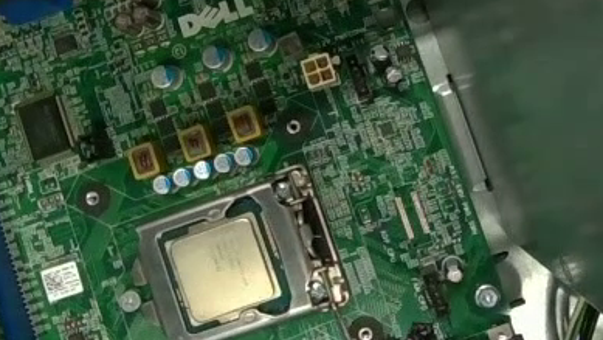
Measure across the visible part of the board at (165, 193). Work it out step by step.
Actual span ≈ 15.8 cm
Edge pixels: (10, 242), (438, 109)
Span in pixels = sqrt((438 - 10)^2 + (242 - 109)^2) = 448 px
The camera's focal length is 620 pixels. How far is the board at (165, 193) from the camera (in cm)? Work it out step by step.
Distance = focal length * actual span / span in pixels = 620 * 15.8 / 448 = 21.9 cm
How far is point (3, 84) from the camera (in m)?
0.218
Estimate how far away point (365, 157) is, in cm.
21.4
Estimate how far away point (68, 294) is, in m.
0.213
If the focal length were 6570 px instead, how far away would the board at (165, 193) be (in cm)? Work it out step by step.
Distance = focal length * actual span / span in pixels = 6570 * 15.8 / 448 = 231.7 cm
